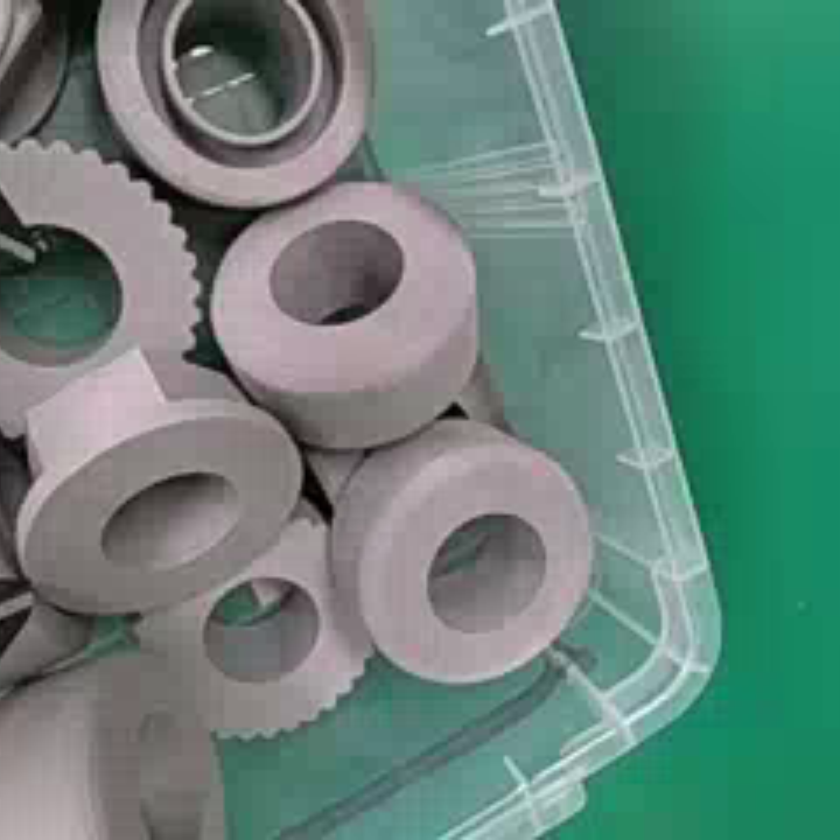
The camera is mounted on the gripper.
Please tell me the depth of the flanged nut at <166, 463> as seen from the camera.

23.8 centimeters.

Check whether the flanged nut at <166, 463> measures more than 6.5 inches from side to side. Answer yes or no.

No.

